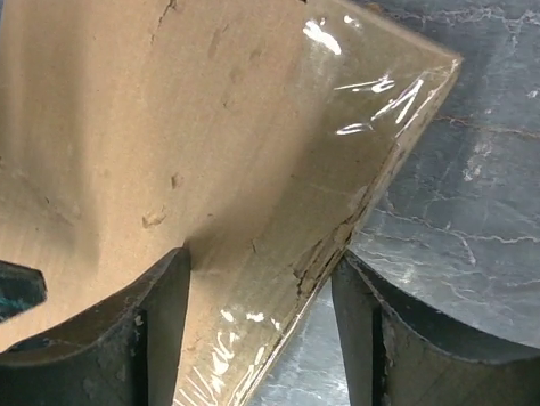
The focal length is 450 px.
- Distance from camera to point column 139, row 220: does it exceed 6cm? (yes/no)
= Yes
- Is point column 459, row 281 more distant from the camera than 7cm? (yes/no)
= Yes
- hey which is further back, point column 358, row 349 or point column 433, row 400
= point column 358, row 349
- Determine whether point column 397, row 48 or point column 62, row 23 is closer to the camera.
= point column 397, row 48
